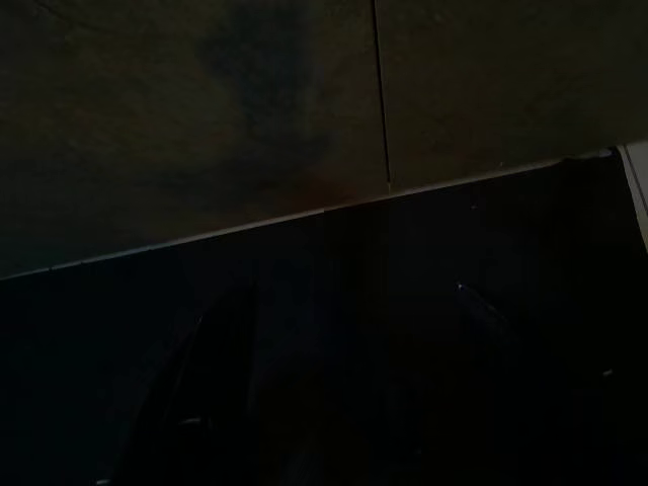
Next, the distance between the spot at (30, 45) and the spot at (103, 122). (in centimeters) approx 8.9 cm
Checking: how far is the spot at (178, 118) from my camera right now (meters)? It's about 0.337 m away.
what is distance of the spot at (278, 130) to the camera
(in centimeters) Looks like 38.5 cm.
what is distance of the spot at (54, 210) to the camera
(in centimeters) That's 49.1 cm.
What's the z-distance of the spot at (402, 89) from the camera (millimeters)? Around 349 mm.
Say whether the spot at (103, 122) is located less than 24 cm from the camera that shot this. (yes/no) No
